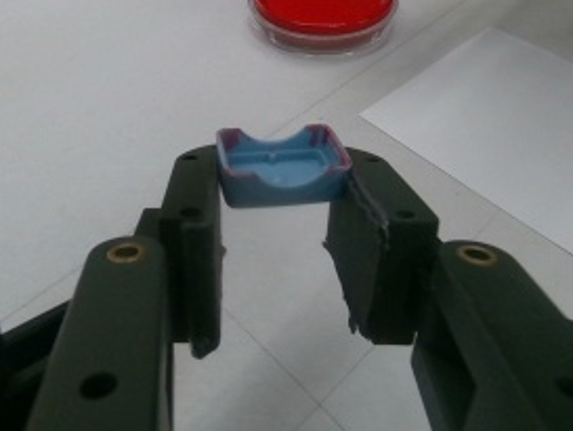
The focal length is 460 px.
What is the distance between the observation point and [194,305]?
0.083m

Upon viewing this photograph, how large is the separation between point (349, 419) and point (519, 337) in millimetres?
82

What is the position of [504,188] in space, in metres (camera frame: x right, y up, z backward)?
(0.086, 0.011, -0.188)

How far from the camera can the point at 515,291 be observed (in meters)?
0.074

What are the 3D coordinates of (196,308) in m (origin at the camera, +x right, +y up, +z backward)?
(-0.017, -0.017, -0.083)

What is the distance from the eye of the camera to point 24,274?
15.5 centimetres

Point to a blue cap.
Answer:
[284, 167]

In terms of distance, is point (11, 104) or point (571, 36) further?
point (571, 36)

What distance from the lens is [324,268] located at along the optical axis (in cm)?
16.3

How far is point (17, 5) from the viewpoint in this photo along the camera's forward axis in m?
0.263

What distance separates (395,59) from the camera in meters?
0.238

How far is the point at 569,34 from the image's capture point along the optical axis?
9.97 inches

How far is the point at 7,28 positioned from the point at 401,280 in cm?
27.1

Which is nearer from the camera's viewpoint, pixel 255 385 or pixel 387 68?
pixel 255 385

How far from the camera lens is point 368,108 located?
214 mm

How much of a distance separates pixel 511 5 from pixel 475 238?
0.168 metres

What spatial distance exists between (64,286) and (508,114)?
20.1 centimetres
